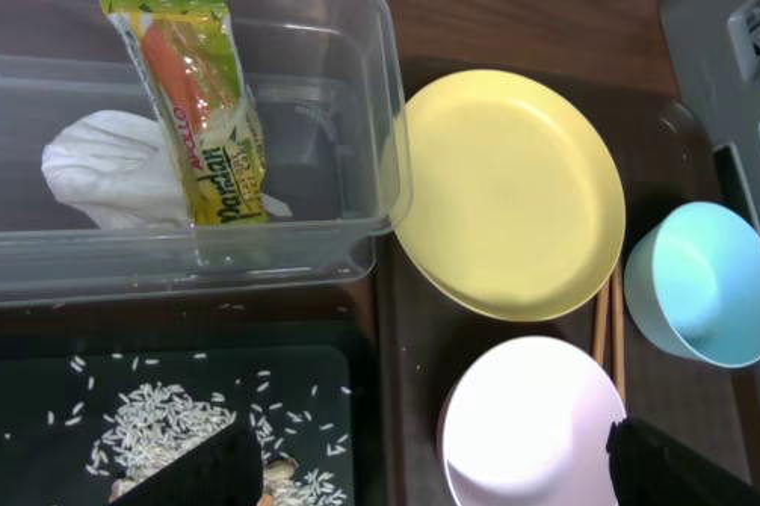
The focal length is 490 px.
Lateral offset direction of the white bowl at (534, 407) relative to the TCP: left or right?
Hmm, right.
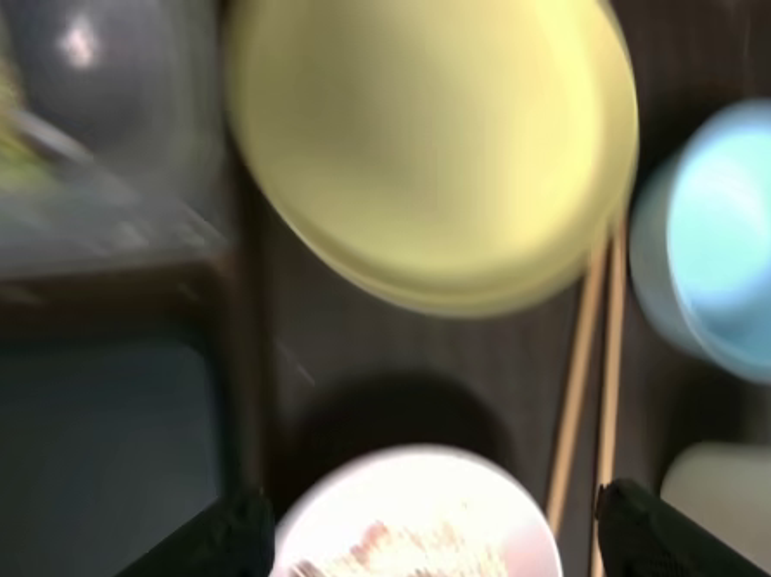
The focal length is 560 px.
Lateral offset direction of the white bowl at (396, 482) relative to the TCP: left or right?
Hmm, left.
